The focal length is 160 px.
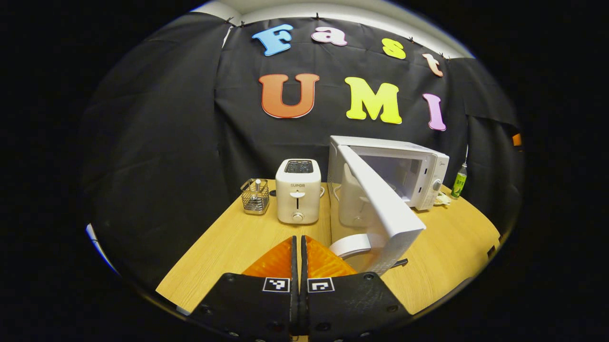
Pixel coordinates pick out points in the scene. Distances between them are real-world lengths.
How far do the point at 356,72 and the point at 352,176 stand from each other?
2.774ft

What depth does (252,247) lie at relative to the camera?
0.32 meters

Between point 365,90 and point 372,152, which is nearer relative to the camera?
point 372,152

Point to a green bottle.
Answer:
[459, 179]

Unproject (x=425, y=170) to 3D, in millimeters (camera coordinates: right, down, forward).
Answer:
(420, -16, 398)

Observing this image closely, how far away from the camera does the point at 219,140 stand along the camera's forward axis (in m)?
0.72

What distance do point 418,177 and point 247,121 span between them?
81.9 cm

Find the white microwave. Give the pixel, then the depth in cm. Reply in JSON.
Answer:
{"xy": [428, 164], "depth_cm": 38.6}

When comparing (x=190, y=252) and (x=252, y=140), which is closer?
(x=190, y=252)

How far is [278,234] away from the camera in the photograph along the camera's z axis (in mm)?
374

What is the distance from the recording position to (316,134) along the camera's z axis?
2.504ft

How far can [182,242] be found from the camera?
1.799 ft

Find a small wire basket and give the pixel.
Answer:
(255, 195)

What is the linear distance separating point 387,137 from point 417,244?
68.9cm

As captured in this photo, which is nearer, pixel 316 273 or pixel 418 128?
pixel 316 273

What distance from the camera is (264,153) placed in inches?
30.37

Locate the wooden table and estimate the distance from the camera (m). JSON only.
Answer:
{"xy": [229, 246], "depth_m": 0.310}

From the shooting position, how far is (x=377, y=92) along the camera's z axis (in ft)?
2.25

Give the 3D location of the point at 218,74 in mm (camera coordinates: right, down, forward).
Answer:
(-485, -650, 589)

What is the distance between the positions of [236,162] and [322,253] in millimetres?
786

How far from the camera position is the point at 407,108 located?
0.69 m

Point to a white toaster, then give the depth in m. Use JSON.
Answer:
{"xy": [298, 190], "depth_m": 0.379}
